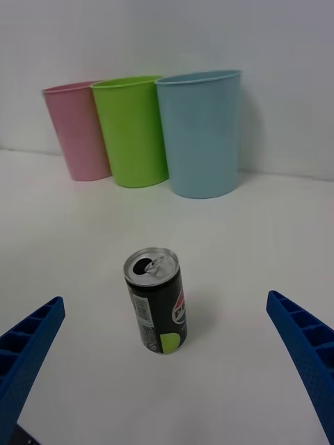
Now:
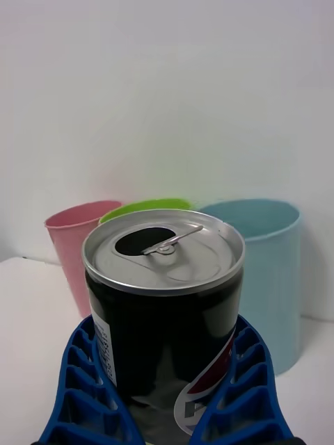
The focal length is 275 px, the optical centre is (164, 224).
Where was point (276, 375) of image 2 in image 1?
[217, 197]
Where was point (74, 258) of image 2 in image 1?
[68, 121]
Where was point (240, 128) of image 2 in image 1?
[206, 5]
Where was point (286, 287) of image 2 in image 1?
[227, 125]
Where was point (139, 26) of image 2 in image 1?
out of view
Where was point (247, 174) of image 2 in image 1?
[209, 49]
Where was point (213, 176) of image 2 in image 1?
[184, 52]
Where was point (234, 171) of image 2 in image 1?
[200, 47]
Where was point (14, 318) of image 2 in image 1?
[15, 183]
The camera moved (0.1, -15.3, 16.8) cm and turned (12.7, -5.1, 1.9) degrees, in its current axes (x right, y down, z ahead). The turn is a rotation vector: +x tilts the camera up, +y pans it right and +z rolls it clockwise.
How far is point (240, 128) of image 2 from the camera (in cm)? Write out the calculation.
Match in image 1: (206, 5)
Lens distortion: too large to triangulate
Depth ≈ 42.2 cm
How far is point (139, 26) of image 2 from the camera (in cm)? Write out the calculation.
Match in image 1: out of view, so can't triangulate
Depth ≈ 44.7 cm
